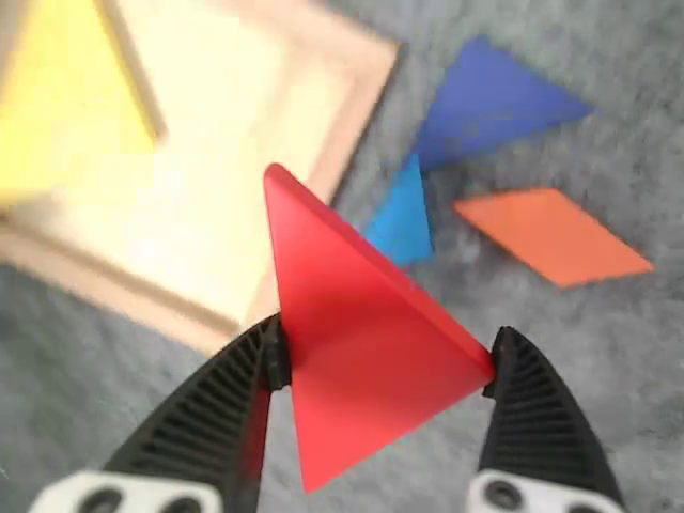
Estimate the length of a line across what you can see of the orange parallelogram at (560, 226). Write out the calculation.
True span ≈ 2.6 cm
Edges: (531, 267), (576, 205)
Span in pixels = √((576 − 531)² + (267 − 205)²) = 77 px
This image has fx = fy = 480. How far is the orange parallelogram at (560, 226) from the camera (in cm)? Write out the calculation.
Distance = focal length × true span / span in pixels = 480 × 2.6 / 77 = 16.2 cm
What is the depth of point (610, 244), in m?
0.17
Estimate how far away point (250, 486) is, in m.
0.09
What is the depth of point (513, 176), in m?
0.17
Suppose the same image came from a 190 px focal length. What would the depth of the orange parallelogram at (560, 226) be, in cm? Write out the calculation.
Distance = focal length × true span / span in pixels = 190 × 2.6 / 77 = 6.4 cm
